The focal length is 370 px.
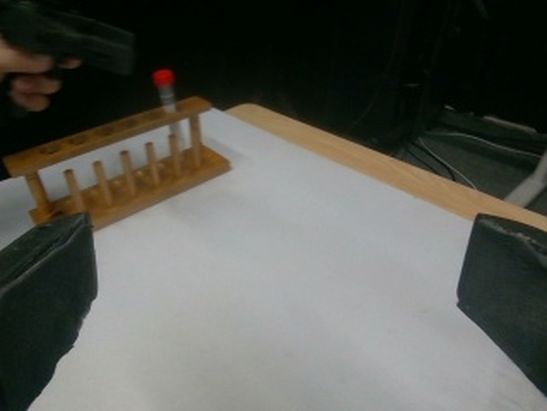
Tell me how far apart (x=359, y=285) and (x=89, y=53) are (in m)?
0.31

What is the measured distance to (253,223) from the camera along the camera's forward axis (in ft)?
1.35

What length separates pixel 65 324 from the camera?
0.232 feet

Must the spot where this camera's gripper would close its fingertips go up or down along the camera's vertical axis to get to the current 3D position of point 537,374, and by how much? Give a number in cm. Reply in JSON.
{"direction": "down", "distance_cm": 2.5}

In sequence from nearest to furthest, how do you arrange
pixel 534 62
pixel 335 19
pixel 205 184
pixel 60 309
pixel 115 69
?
pixel 60 309, pixel 115 69, pixel 205 184, pixel 335 19, pixel 534 62

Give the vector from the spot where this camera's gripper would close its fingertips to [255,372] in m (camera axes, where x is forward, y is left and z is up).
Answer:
(0.162, 0.012, -0.117)

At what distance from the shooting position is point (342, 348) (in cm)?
29.3

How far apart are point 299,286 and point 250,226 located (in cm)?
9.6

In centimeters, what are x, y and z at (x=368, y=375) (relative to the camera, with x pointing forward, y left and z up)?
(27.6, -6.8, -12.3)

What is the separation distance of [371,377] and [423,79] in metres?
1.55

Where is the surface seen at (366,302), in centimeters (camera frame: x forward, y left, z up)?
(33.0, -7.9, -8.3)

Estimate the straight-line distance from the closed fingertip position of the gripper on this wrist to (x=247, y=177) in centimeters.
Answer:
37.8

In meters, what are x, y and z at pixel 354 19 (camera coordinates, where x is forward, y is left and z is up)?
(1.426, -0.302, 0.699)

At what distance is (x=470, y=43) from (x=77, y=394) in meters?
2.24

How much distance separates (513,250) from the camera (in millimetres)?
76

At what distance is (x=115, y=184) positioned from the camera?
43.7 centimetres

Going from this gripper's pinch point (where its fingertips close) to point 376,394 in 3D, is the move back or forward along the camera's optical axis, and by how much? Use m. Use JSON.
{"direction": "forward", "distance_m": 0.153}

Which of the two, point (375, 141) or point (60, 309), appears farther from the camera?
point (375, 141)

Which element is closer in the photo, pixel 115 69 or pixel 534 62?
pixel 115 69

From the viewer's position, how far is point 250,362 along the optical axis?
0.28 meters

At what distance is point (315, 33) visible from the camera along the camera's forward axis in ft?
4.96

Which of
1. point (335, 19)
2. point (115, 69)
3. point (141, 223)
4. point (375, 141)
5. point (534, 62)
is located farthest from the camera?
point (534, 62)

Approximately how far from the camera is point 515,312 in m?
0.08

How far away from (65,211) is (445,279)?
1.290 ft

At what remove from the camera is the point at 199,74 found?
46.60 inches

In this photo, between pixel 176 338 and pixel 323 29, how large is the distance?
1472mm

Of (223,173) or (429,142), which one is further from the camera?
(429,142)
